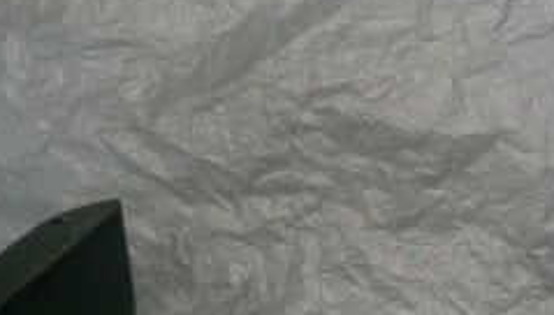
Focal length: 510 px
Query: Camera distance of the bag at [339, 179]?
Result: The bag at [339, 179] lies at roughly 13.8 cm from the camera.
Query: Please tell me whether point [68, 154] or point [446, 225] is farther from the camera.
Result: As for point [68, 154] and point [446, 225], the farther away is point [68, 154].
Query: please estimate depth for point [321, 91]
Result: The depth of point [321, 91] is 14.9 cm.
